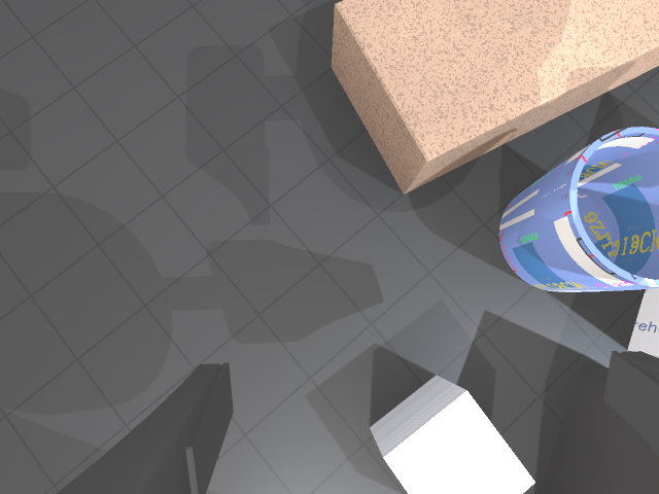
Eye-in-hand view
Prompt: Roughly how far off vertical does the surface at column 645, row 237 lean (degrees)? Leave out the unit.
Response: 2

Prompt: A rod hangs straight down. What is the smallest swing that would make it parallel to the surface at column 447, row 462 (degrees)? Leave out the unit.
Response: 90

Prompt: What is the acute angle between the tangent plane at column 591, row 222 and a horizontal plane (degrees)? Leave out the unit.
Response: 0

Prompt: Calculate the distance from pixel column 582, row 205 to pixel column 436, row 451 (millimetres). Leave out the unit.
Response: 121

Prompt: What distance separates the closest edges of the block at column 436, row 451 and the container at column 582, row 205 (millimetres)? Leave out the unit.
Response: 54

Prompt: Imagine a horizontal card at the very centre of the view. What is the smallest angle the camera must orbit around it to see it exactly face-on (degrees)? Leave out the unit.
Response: 10

